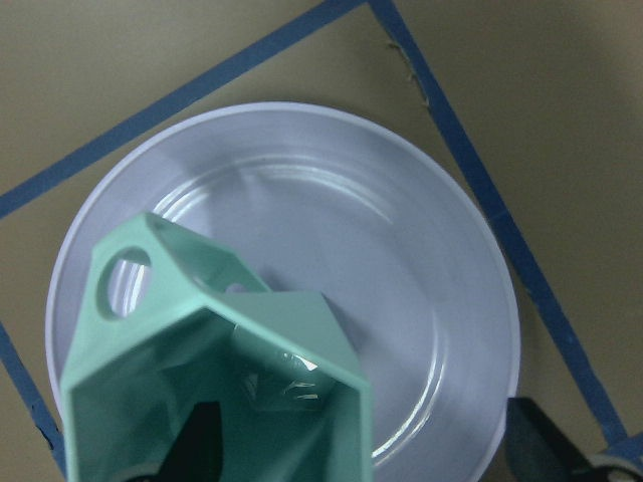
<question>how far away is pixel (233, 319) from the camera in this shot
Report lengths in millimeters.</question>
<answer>Pixel (233, 319) sits about 110 millimeters away.</answer>
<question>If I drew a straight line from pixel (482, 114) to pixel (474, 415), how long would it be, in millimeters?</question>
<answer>130 millimeters or so.</answer>
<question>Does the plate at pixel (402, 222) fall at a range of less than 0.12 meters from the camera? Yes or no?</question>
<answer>No.</answer>
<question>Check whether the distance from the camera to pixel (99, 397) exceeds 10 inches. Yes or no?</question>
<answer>No.</answer>
